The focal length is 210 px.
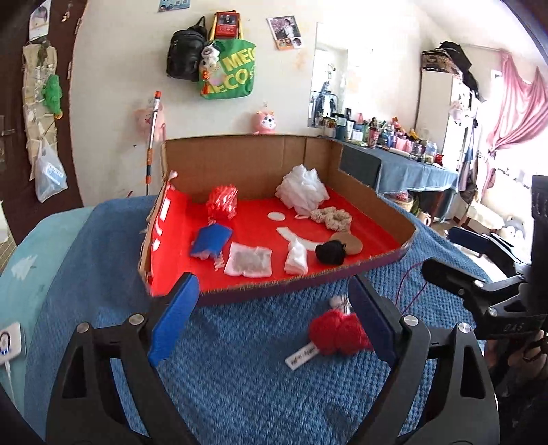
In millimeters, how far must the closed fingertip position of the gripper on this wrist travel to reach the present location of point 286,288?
103

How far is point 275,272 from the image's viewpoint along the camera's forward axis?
26.2cm

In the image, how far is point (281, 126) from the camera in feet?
4.52

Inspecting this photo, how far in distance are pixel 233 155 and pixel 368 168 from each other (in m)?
0.90

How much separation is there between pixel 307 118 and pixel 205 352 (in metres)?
1.54

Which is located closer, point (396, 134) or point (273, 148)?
point (273, 148)

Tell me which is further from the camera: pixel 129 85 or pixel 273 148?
pixel 129 85

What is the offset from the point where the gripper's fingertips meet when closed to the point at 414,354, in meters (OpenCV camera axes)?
(0.048, 0.010, -0.084)

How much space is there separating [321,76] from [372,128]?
0.54 meters

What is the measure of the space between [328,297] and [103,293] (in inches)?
11.17

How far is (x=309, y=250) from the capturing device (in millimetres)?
311

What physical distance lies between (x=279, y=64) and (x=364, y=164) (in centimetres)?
86.7

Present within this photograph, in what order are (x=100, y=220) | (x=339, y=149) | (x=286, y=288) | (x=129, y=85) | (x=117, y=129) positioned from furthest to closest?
(x=117, y=129)
(x=129, y=85)
(x=339, y=149)
(x=100, y=220)
(x=286, y=288)

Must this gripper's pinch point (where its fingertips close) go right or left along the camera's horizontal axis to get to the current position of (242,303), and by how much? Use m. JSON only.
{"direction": "left", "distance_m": 0.033}

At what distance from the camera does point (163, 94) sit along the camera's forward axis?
101.5 centimetres

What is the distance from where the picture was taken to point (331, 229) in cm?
36.7

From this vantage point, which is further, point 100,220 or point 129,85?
point 129,85

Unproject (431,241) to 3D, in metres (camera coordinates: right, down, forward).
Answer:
(0.335, 0.049, 0.349)

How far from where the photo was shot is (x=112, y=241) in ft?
0.91

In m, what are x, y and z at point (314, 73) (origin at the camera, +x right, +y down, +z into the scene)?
(0.306, -1.045, 1.237)

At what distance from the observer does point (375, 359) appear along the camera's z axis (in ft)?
0.53

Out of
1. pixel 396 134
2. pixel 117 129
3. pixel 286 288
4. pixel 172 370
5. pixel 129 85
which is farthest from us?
pixel 396 134

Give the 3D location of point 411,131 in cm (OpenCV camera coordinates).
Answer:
(146.0, -91.1, 171.7)

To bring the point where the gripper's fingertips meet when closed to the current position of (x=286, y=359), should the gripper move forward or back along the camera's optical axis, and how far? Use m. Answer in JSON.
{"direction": "forward", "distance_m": 0.037}

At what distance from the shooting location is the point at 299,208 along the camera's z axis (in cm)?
40.1

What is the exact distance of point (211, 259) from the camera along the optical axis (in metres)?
0.28

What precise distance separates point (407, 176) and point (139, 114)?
1.70 meters
